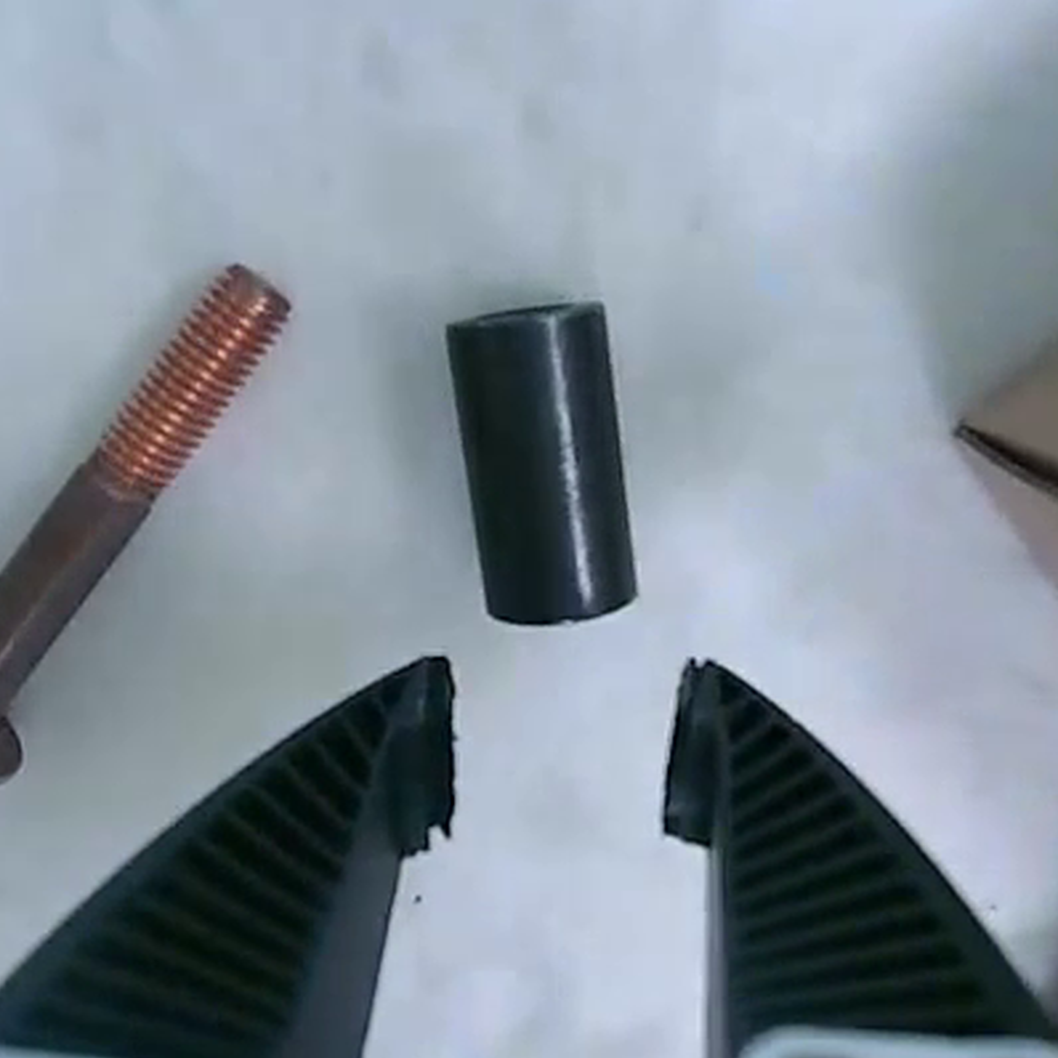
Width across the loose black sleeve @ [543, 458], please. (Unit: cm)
1.9 cm

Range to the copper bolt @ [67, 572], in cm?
15.2 cm

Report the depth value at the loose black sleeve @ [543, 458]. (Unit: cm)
14.3 cm

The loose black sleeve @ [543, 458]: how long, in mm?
38 mm

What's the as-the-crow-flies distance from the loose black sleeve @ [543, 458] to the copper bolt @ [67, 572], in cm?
6.2 cm

